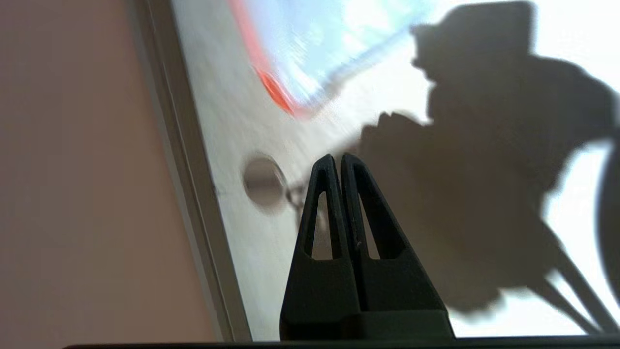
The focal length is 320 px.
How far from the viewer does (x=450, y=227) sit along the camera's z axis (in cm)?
23.2

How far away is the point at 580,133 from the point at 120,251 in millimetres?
370

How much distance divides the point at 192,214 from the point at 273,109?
0.161 m

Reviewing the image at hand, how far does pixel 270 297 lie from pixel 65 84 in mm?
296

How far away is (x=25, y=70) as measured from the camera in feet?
0.829

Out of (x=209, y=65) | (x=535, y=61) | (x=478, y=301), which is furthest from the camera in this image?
(x=209, y=65)

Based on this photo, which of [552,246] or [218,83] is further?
[218,83]

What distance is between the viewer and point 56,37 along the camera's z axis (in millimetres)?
270

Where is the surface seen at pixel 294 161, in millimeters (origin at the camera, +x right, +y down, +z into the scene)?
(-15, -17, 298)

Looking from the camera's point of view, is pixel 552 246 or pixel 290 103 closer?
pixel 552 246

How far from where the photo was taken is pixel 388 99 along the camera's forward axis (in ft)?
0.759

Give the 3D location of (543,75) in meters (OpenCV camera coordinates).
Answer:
(0.129, -0.057, 0.175)

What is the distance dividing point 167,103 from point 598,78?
0.355 m

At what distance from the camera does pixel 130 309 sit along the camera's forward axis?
1.025 feet

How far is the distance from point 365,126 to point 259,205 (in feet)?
0.505

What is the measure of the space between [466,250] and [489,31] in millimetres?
147

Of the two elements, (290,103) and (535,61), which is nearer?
(535,61)

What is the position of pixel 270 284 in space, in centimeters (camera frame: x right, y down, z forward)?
(-4.7, 12.3, 37.1)

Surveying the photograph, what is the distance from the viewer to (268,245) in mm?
353

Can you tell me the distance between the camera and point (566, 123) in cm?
17.6

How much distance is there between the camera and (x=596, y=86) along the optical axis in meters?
0.164

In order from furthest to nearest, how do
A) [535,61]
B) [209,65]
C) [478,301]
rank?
[209,65]
[478,301]
[535,61]

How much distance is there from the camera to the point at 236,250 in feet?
1.291
